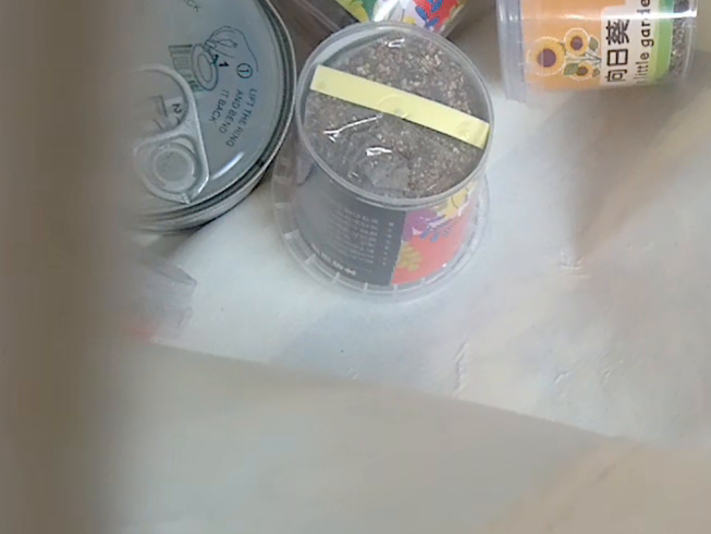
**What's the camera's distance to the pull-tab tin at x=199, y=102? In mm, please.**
Close to 214 millimetres.

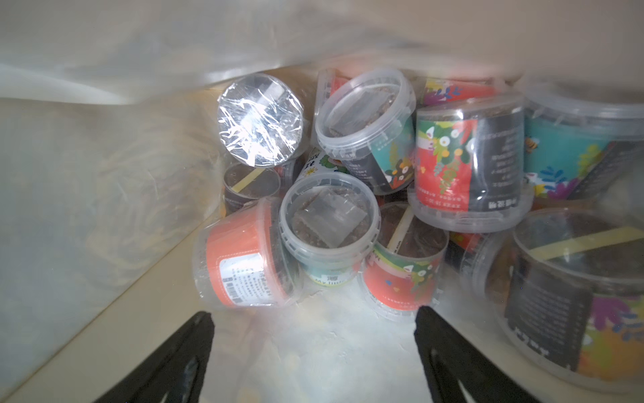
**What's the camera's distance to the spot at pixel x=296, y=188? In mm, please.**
Close to 175 millimetres.

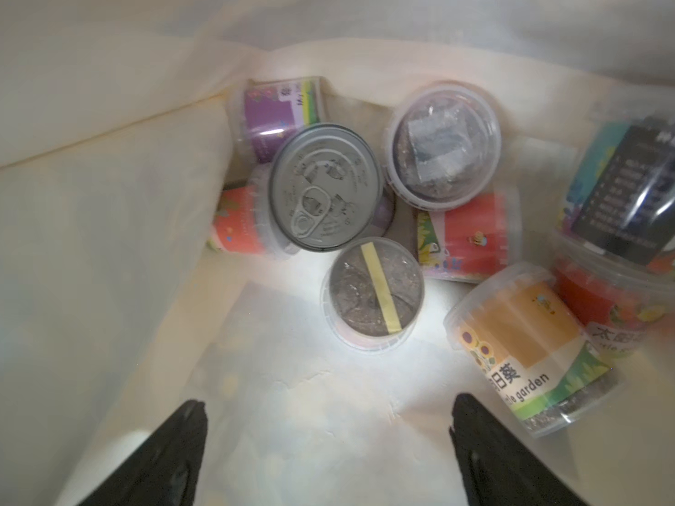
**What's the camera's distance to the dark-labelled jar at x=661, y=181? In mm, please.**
Close to 127 millimetres.

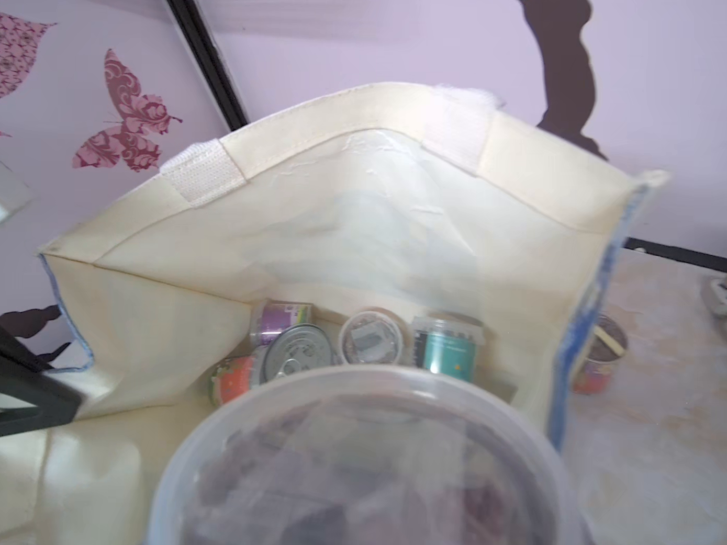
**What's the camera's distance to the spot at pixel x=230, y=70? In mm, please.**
Close to 656 millimetres.

